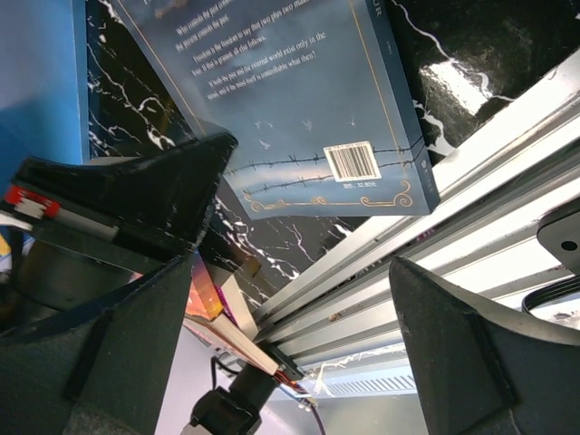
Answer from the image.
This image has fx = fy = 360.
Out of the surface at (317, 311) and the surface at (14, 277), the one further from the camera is the surface at (317, 311).
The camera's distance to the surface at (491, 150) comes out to 17.1 centimeters.
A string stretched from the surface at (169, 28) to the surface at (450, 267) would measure 23.1 centimeters.
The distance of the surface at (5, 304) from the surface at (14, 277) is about 1.4 centimeters.
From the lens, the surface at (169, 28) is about 21.1 centimeters away.
